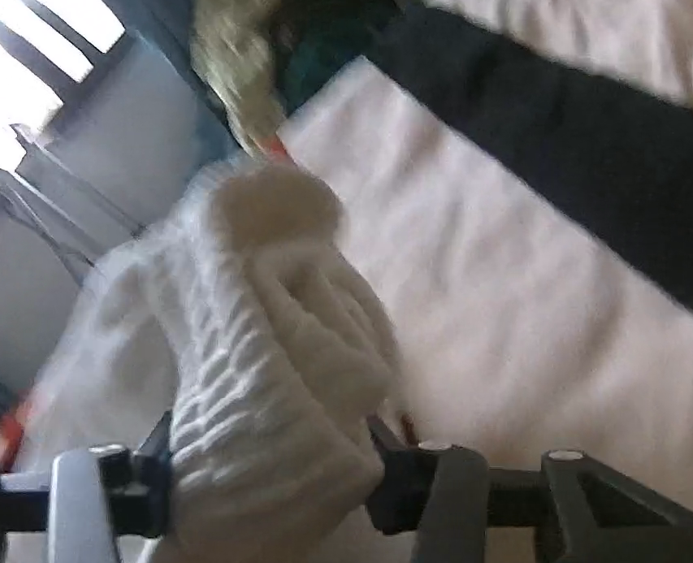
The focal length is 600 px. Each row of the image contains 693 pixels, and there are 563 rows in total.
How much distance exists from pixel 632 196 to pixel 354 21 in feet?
3.478

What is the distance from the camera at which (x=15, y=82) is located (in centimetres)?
164.9

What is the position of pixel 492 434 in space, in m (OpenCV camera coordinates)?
(0.060, 0.061, 0.237)

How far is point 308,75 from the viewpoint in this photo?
1199 mm

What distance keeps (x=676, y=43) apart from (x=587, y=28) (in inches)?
3.71

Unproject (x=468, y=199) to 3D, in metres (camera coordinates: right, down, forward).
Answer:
(0.075, -0.050, 0.367)

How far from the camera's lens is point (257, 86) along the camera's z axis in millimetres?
1258

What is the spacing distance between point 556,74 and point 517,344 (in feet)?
0.725

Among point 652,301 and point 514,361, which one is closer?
point 652,301

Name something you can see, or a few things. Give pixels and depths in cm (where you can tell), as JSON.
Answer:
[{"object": "bunched white knit garment", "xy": [280, 335]}, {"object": "striped bed", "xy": [540, 295], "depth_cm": 27.0}]

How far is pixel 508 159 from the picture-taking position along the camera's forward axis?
0.363 m

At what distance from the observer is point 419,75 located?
51.6 centimetres

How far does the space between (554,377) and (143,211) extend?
1.648 metres

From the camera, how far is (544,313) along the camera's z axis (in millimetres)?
261

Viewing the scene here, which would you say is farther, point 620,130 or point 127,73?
point 127,73

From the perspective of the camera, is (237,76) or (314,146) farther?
(237,76)

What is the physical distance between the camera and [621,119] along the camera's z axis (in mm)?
306

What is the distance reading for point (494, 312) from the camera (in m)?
0.286
